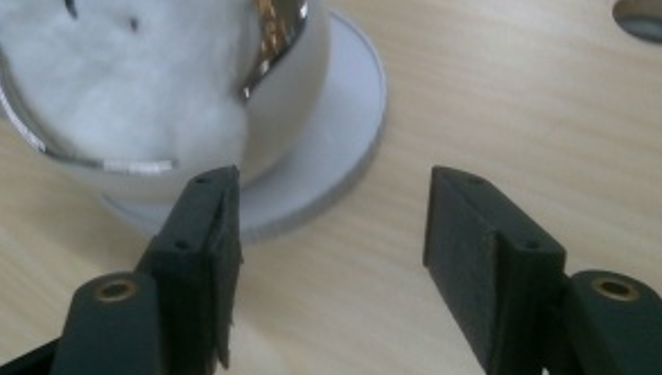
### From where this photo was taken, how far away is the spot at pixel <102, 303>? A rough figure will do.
around 6 cm

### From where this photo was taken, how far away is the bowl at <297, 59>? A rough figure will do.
around 17 cm

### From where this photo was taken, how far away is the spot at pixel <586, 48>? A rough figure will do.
around 28 cm

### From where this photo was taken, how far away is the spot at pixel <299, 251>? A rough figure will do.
around 22 cm

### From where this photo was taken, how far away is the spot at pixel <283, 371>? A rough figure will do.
around 20 cm

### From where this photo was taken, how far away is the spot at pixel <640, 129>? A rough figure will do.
around 25 cm

